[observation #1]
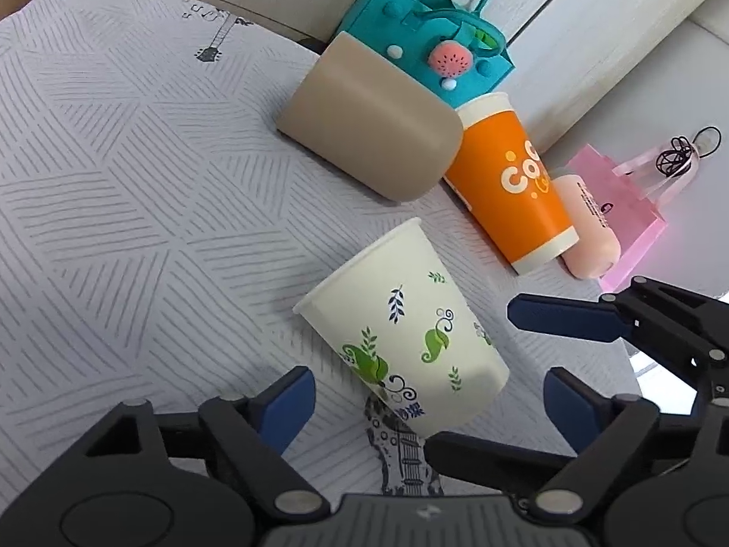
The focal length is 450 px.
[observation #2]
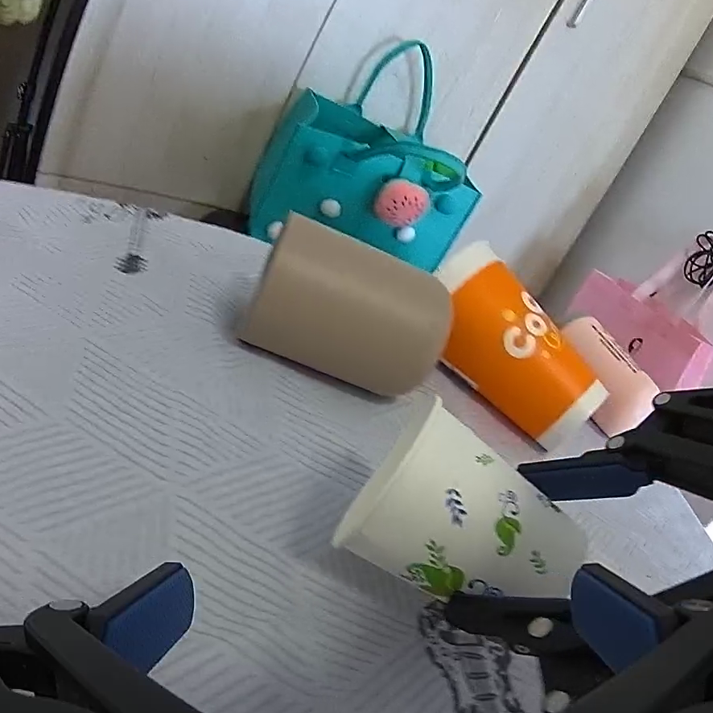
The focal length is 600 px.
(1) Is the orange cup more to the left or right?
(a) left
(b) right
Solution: b
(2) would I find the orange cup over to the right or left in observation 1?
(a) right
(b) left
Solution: a
